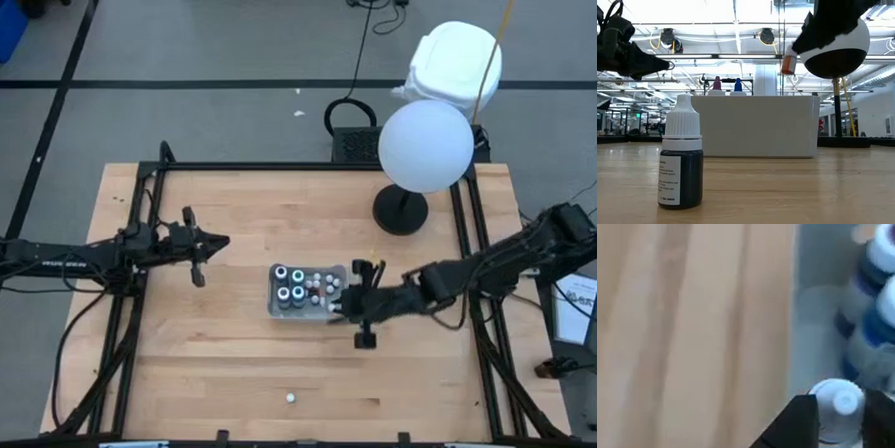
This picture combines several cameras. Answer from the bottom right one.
Operator: Checking: how far is the small bottle at (835, 409) from my camera right now?
Robot: 102 mm
Operator: Depth estimate for the spot at pixel (760, 248), please.
Robot: 321 mm
Operator: How distant is the small bottle at (835, 409) from the spot at pixel (743, 334)?
Robot: 186 mm
Operator: How far does the camera sit from the spot at pixel (760, 287)?
Robot: 304 mm
Operator: the depth at the spot at pixel (839, 369)?
Robot: 270 mm
Operator: How far is it from the spot at pixel (760, 248) over to the spot at pixel (624, 229)?
Robot: 111 mm
Operator: The spot at pixel (839, 369) from the spot at pixel (729, 327), distance?
Robot: 85 mm
